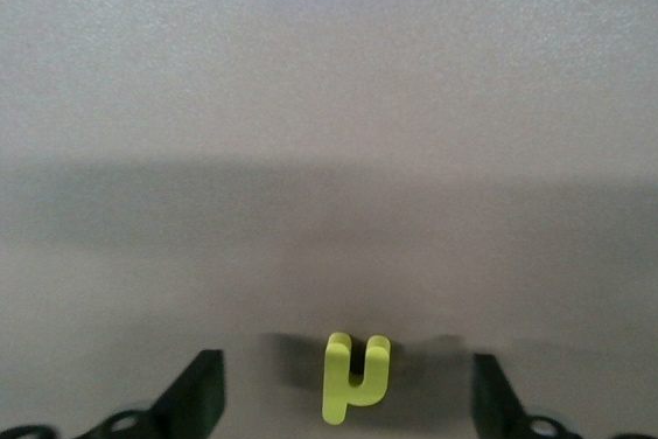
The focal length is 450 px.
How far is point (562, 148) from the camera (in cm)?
14.7
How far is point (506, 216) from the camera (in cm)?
15.3
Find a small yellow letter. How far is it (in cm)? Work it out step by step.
Pixel: (345, 388)
Opposite edges: (324, 378), (386, 382)
Apparent size = sqrt((386 - 324)^2 + (382 - 378)^2) = 62 px
Actual size ≈ 2.2 cm
Depth = focal length * actual size / apparent size = 450 * 2.2 / 62 = 16.0 cm
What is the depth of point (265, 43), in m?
0.14
